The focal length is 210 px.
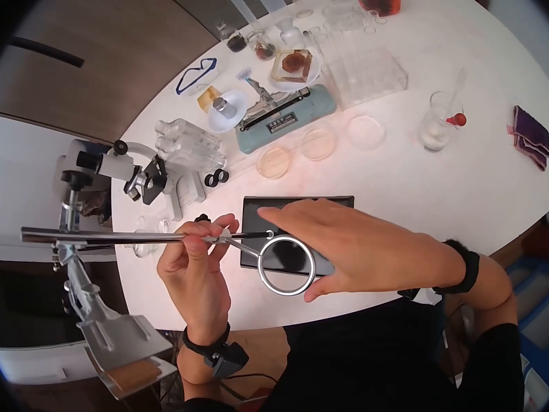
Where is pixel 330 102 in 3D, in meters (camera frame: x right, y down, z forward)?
(0.095, -0.181, 0.326)

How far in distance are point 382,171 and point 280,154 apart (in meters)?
0.175

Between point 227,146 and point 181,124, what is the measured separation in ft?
0.381

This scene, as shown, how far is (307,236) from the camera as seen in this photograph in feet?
0.566

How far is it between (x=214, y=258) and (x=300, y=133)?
0.250 meters

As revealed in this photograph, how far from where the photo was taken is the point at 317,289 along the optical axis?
197mm

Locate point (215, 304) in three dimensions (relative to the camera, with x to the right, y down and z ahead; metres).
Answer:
(-0.061, 0.099, 0.191)

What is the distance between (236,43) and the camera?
44.7cm

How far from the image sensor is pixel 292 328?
0.509 m

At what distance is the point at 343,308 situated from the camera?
0.992 ft

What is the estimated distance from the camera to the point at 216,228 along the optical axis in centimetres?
19.2

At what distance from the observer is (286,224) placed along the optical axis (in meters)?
0.186

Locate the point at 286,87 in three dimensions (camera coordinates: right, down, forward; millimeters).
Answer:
(15, -172, 272)

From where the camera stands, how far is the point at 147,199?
38.0cm

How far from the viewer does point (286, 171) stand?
0.361m
